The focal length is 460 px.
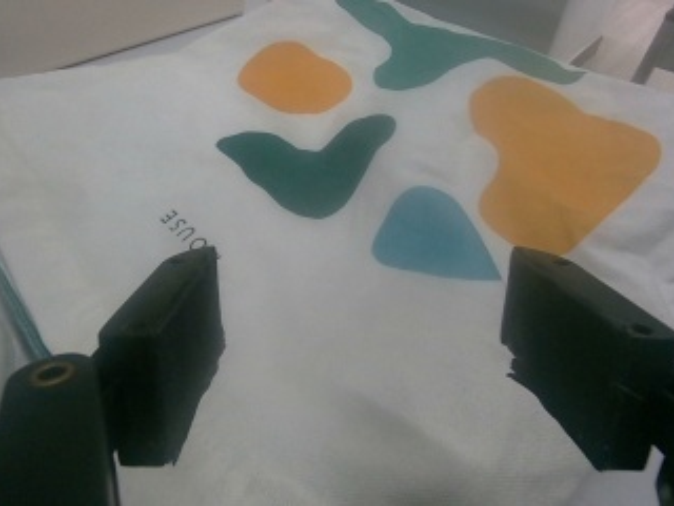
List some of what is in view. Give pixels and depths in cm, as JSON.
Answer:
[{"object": "bag", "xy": [87, 180], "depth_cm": 26.8}]

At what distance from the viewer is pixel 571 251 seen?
22.3 cm

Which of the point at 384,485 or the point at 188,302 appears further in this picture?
the point at 384,485

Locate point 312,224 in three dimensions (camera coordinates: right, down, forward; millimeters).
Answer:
(-13, -15, 248)

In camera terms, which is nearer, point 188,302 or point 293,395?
point 188,302

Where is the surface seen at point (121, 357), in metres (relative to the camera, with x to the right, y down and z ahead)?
(-0.032, 0.015, 0.067)

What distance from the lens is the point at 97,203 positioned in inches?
10.05

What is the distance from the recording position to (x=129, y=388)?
0.068 metres

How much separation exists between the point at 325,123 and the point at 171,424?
275mm

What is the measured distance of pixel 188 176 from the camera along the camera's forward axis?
0.900 feet

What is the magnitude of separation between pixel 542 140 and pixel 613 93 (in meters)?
0.066

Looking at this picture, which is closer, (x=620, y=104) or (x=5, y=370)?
(x=5, y=370)

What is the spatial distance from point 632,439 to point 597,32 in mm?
2460

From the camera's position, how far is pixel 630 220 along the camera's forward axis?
9.02 inches

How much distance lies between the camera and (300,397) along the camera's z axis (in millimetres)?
172

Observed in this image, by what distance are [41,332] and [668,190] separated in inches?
11.84

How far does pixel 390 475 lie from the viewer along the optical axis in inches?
5.83

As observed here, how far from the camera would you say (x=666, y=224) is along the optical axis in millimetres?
228
